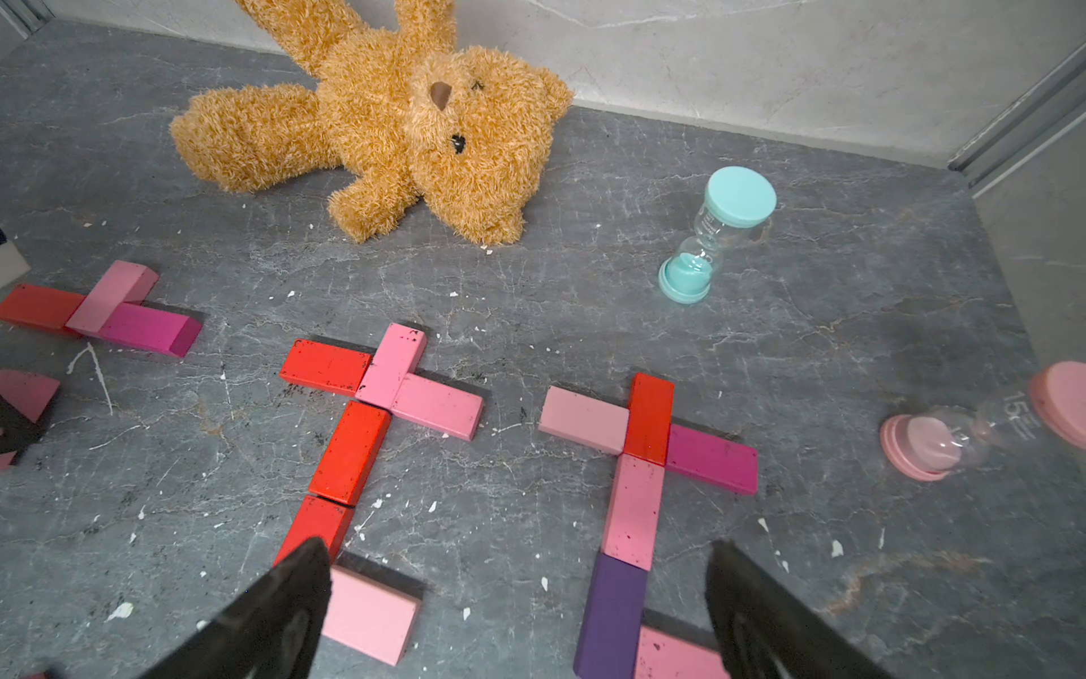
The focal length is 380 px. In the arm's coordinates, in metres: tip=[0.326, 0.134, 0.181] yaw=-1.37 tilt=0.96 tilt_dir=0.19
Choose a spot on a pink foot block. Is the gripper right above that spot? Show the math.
Pink foot block: pixel (578, 418)
Going straight down, the gripper lands at: (517, 559)
Offset right in the picture ≈ 0.041 m
Offset up in the picture ≈ 0.082 m
Picture right, in the arm's axes = (cos(yaw), sin(yaw)) = (cos(-1.37), sin(-1.37)) = (0.199, -0.980)
Picture up, in the arm's axes = (-sin(yaw), cos(yaw)) = (0.980, 0.199)
Move = offset right × picture right + offset up × picture up = 0.041 × (0.199, -0.980) + 0.082 × (0.980, 0.199) = (0.089, -0.024) m
New position = tip + move = (0.326, 0.134) + (0.089, -0.024) = (0.415, 0.110) m
Distance to move = √(0.089² + (-0.024)²) = 0.092 m
Lined up (within 0.02 m)? 0.092 ≥ 0.02, so no
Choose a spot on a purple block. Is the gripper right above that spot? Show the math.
Purple block: pixel (601, 623)
Going straight down, the gripper lands at: (517, 559)
Offset right in the picture ≈ 0.049 m
Offset up in the picture ≈ -0.030 m
Picture right, in the arm's axes = (cos(yaw), sin(yaw)) = (cos(-1.37), sin(-1.37)) = (0.199, -0.980)
Picture up, in the arm's axes = (-sin(yaw), cos(yaw)) = (0.980, 0.199)
Move = offset right × picture right + offset up × picture up = 0.049 × (0.199, -0.980) + (-0.030) × (0.980, 0.199) = (-0.020, -0.054) m
New position = tip + move = (0.326, 0.134) + (-0.020, -0.054) = (0.306, 0.080) m
Distance to move = √((-0.020)² + (-0.054)²) = 0.058 m
Lined up (within 0.02 m)? 0.058 ≥ 0.02, so no
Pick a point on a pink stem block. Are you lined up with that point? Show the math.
Pink stem block: pixel (427, 404)
Going straight down, the gripper lands at: (517, 559)
Offset right in the picture ≈ -0.066 m
Offset up in the picture ≈ 0.090 m
Picture right, in the arm's axes = (cos(yaw), sin(yaw)) = (cos(-1.37), sin(-1.37)) = (0.199, -0.980)
Picture up, in the arm's axes = (-sin(yaw), cos(yaw)) = (0.980, 0.199)
Move = offset right × picture right + offset up × picture up = -0.066 × (0.199, -0.980) + 0.090 × (0.980, 0.199) = (0.075, 0.083) m
New position = tip + move = (0.326, 0.134) + (0.075, 0.083) = (0.401, 0.217) m
Distance to move = √(0.075² + 0.083²) = 0.112 m
Lined up (within 0.02 m)? 0.112 ≥ 0.02, so no
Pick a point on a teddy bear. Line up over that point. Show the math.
Teddy bear: pixel (431, 119)
Going straight down, the gripper lands at: (517, 559)
Offset right in the picture ≈ -0.068 m
Offset up in the picture ≈ 0.261 m
Picture right, in the arm's axes = (cos(yaw), sin(yaw)) = (cos(-1.37), sin(-1.37)) = (0.199, -0.980)
Picture up, in the arm's axes = (-sin(yaw), cos(yaw)) = (0.980, 0.199)
Move = offset right × picture right + offset up × picture up = -0.068 × (0.199, -0.980) + 0.261 × (0.980, 0.199) = (0.242, 0.119) m
New position = tip + move = (0.326, 0.134) + (0.242, 0.119) = (0.568, 0.253) m
Distance to move = √(0.242² + 0.119²) = 0.270 m
Lined up to begin with (within 0.02 m)? 0.270 ≥ 0.02, so no
